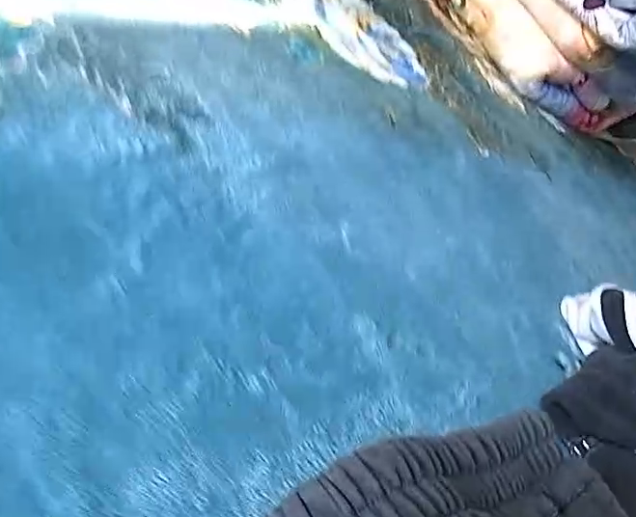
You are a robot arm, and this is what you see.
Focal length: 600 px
### Hey, which is nearer the camera, the spot at pixel (357, 264) or the spot at pixel (513, 35)?
The spot at pixel (357, 264) is nearer.

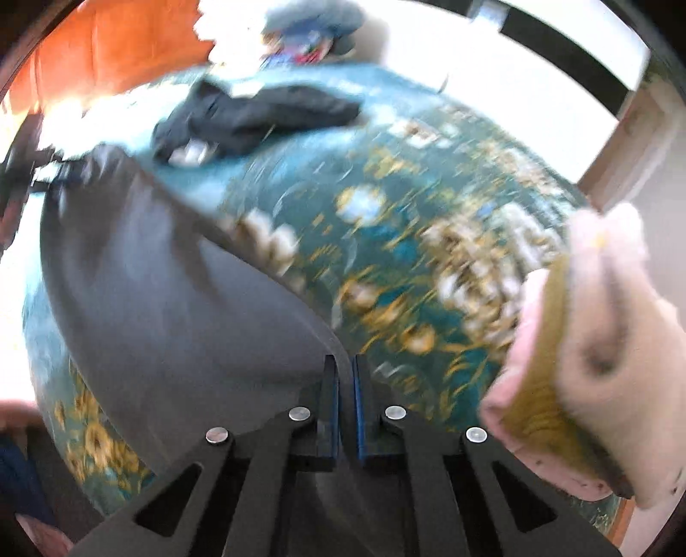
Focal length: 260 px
### Hey, which is nearer the camera, the spot at pixel (272, 457) or the spot at pixel (362, 308)?
The spot at pixel (272, 457) is nearer.

